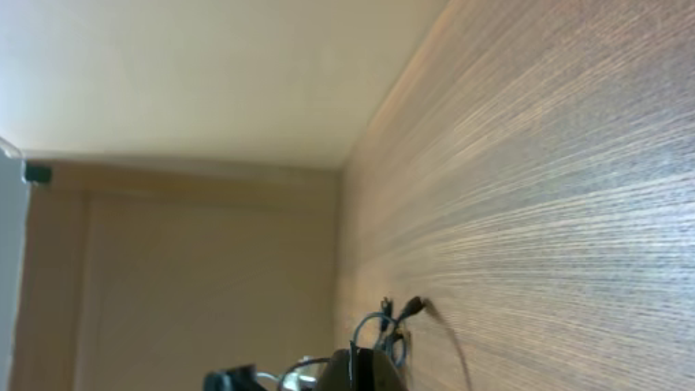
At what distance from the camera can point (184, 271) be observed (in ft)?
3.52

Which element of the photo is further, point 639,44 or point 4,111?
point 4,111

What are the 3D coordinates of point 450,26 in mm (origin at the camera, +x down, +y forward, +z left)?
(-169, 443, -104)

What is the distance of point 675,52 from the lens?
18.2cm

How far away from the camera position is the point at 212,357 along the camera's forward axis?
1.05 meters

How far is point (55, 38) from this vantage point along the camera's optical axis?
0.56 metres

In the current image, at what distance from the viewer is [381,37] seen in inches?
21.14

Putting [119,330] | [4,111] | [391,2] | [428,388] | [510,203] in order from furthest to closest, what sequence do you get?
1. [119,330]
2. [4,111]
3. [391,2]
4. [428,388]
5. [510,203]

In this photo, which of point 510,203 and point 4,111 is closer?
point 510,203

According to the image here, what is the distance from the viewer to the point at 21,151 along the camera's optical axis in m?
0.96

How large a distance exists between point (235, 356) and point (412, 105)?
0.79 m

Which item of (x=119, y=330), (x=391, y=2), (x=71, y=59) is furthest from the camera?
(x=119, y=330)

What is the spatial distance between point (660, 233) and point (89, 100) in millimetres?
799

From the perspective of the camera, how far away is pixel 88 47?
576 millimetres

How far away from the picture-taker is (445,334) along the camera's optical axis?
405 millimetres

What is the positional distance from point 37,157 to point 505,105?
1.07 metres

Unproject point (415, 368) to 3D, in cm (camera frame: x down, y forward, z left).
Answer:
(19.1, 48.0, -7.5)

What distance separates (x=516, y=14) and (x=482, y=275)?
19.5 centimetres

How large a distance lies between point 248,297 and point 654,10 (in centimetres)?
102.1

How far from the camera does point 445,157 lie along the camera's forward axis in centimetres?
43.3

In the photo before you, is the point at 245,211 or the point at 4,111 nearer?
the point at 4,111

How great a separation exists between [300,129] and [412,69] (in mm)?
343

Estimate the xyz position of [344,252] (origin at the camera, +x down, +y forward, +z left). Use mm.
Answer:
(130, 1012, 6)
